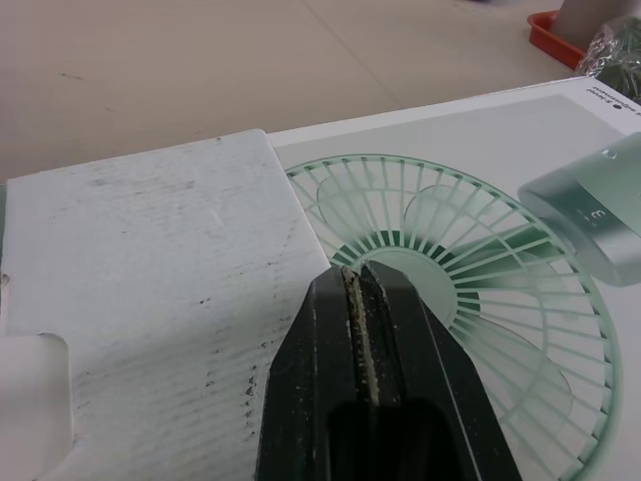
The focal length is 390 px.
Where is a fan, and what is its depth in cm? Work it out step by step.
Pixel: (493, 273)
Edges: (361, 156), (612, 439)
Apparent size = √((612 − 361)² + (439 − 156)²) = 378 px
True size ≈ 10.1 cm
Distance = focal length × true size / apparent size = 390 × 10.1 / 378 = 10.4 cm
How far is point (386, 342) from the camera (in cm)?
6.4
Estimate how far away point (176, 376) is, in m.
0.082
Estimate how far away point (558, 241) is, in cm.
11.8
